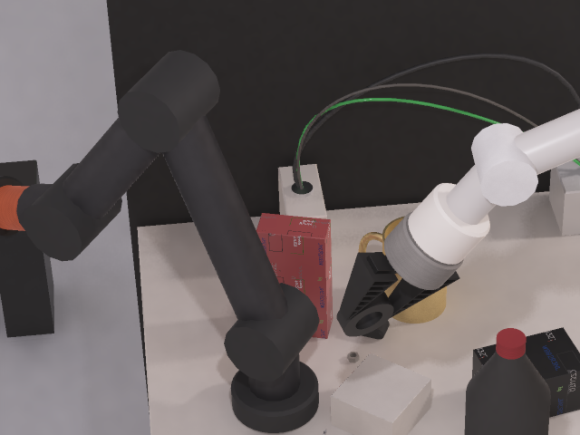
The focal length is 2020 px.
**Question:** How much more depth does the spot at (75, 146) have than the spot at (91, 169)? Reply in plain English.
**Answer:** Seen from the camera, the spot at (75, 146) lies further off than the spot at (91, 169) by about 2.11 m.

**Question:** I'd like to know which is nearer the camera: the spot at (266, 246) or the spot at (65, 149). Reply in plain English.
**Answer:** Comparing the spot at (266, 246) and the spot at (65, 149), the smaller distance from the camera belongs to the spot at (266, 246).

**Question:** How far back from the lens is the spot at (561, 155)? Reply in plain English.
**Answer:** Looking through the camera, the spot at (561, 155) is about 2.00 m away.

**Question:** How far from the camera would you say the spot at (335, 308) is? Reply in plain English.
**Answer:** The spot at (335, 308) sits 2.56 m from the camera.

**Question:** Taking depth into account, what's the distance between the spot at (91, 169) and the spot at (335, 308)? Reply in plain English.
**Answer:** The real-world distance between the spot at (91, 169) and the spot at (335, 308) is approximately 0.45 m.

